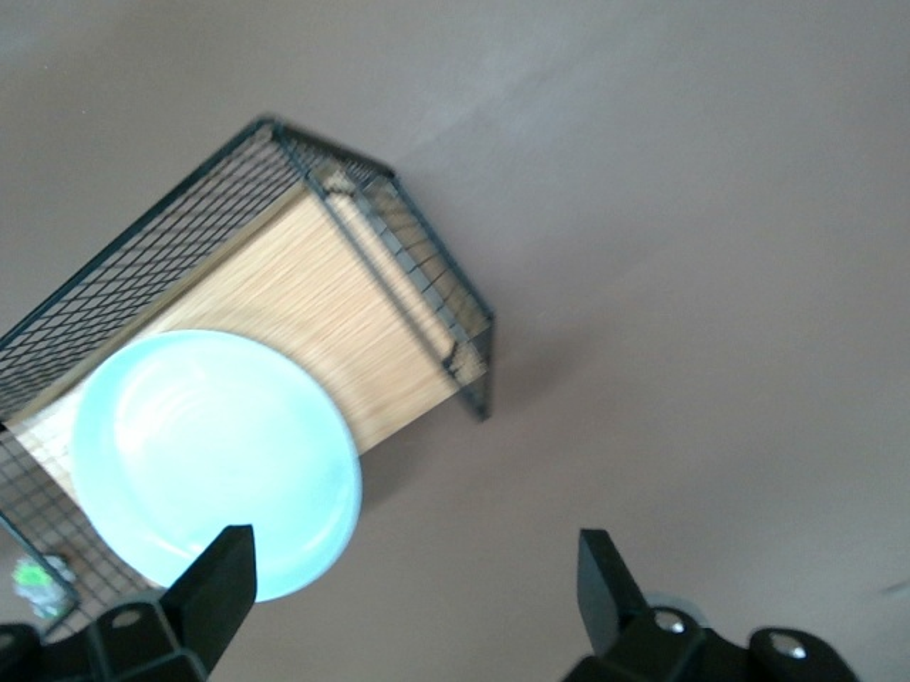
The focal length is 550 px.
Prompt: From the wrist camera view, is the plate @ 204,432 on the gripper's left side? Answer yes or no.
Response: Yes

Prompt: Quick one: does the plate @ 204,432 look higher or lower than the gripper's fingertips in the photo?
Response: Higher

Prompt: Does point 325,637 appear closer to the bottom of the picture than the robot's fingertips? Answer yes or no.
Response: Yes

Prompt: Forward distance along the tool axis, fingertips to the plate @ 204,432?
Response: 188mm

